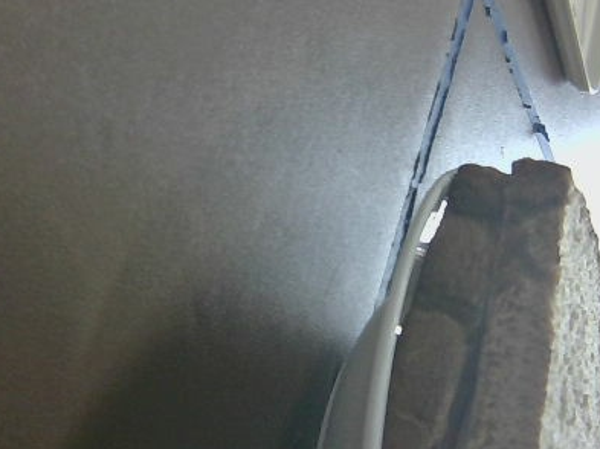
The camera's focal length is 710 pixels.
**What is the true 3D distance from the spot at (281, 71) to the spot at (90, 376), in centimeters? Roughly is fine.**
Approx. 9 centimeters

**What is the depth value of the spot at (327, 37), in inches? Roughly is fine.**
Approx. 8 inches

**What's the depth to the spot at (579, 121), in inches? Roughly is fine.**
Approx. 19 inches

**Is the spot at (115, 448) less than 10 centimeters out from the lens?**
Nope

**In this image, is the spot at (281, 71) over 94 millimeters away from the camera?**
Yep

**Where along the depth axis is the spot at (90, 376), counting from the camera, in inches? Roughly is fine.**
Approx. 5 inches

